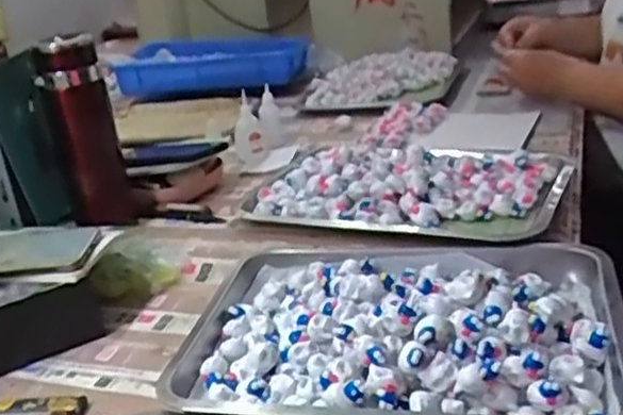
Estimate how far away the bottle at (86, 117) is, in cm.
82.1
